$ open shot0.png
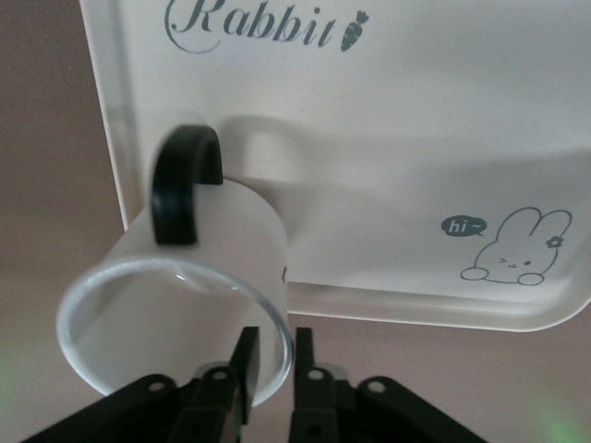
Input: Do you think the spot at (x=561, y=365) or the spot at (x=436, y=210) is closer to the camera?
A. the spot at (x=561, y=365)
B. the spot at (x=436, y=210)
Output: B. the spot at (x=436, y=210)
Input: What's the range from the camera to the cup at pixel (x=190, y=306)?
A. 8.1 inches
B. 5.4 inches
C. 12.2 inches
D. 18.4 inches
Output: A. 8.1 inches
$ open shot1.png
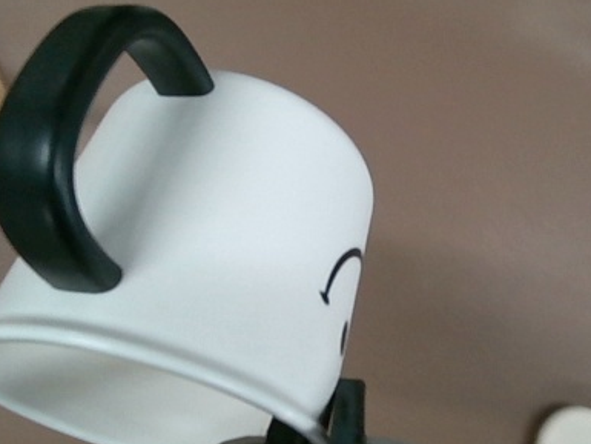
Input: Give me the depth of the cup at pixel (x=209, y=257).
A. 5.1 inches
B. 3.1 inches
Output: A. 5.1 inches
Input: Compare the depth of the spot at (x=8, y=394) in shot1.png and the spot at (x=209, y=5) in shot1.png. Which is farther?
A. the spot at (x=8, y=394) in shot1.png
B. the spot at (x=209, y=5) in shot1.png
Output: B. the spot at (x=209, y=5) in shot1.png
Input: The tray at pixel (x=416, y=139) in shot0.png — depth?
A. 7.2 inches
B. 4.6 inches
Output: A. 7.2 inches
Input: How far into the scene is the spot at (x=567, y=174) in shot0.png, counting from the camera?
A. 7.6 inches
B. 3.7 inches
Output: A. 7.6 inches
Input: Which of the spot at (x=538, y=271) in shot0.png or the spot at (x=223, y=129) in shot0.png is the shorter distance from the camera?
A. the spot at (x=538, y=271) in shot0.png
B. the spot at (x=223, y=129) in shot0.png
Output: B. the spot at (x=223, y=129) in shot0.png
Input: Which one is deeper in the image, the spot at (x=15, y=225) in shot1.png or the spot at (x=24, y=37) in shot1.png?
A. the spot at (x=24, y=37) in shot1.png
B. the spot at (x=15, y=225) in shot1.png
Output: A. the spot at (x=24, y=37) in shot1.png
